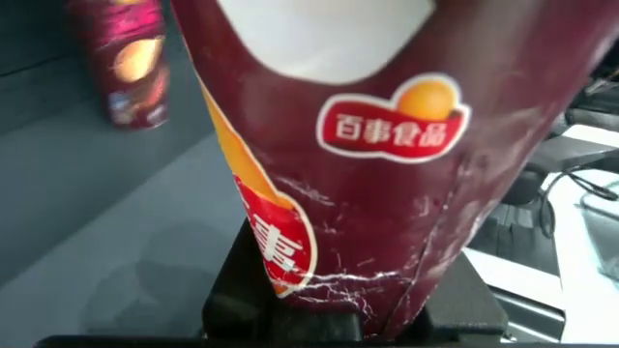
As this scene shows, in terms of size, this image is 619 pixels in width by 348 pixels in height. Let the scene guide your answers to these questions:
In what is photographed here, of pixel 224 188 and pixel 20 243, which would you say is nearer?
pixel 20 243

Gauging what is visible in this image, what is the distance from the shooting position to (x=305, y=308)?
6.7 centimetres

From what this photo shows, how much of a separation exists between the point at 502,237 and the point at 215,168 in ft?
1.371

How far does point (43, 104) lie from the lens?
1.109ft

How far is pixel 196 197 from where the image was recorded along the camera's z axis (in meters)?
0.323

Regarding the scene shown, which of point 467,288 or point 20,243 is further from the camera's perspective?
point 20,243

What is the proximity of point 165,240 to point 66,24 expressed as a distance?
25.0 centimetres

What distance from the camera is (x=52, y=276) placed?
0.236 m

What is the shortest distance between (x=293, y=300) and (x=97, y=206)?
29.2 centimetres

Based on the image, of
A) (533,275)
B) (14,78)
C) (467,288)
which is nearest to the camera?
(467,288)

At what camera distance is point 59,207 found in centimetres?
27.7

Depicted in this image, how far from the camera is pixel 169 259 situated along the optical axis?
0.269m

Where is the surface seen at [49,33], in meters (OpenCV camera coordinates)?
(-0.263, -0.144, 0.316)

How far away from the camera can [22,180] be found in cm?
28.6

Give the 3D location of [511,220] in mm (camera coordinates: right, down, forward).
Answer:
(311, 69, 497)

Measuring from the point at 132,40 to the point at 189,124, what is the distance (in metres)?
0.119

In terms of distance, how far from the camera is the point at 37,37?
12.09 inches

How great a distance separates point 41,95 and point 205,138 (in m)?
0.171

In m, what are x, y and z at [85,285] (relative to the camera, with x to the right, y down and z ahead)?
(-0.171, 0.082, 0.237)

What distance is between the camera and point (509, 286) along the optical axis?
405mm

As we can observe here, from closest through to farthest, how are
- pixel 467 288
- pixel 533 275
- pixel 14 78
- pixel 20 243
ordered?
1. pixel 467 288
2. pixel 20 243
3. pixel 14 78
4. pixel 533 275

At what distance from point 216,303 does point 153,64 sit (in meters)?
0.331
